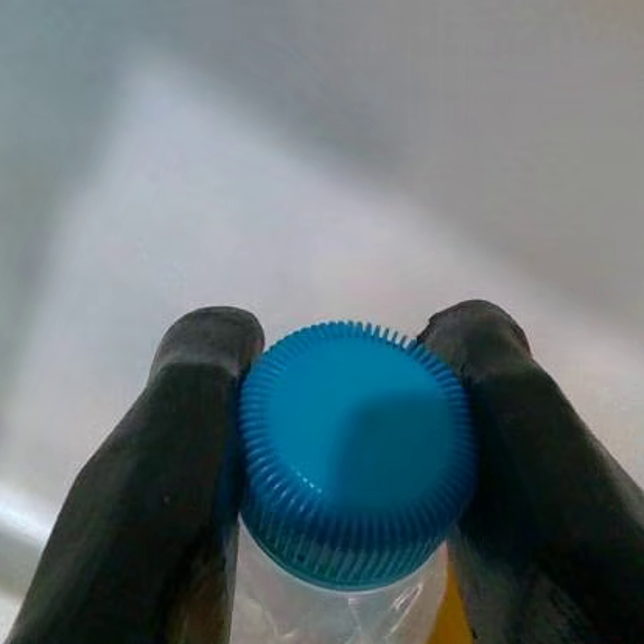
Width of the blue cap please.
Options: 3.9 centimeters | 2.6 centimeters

2.6 centimeters

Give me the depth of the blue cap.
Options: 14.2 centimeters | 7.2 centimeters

7.2 centimeters

